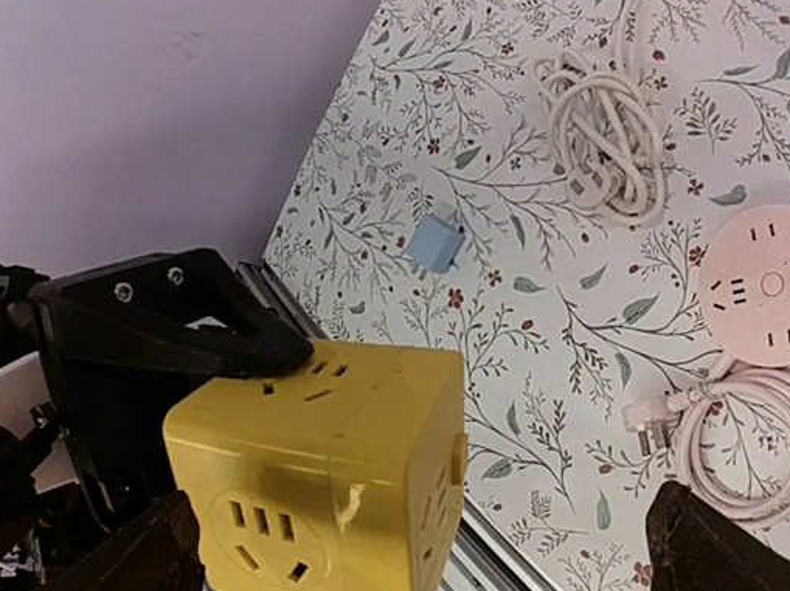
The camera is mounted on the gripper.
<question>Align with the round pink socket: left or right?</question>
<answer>right</answer>
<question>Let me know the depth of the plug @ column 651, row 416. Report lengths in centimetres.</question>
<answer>30.7</answer>
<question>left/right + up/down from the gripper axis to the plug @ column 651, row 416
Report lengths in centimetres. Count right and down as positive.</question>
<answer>15.0, 13.7</answer>
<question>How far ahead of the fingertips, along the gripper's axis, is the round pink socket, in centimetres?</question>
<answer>17.8</answer>
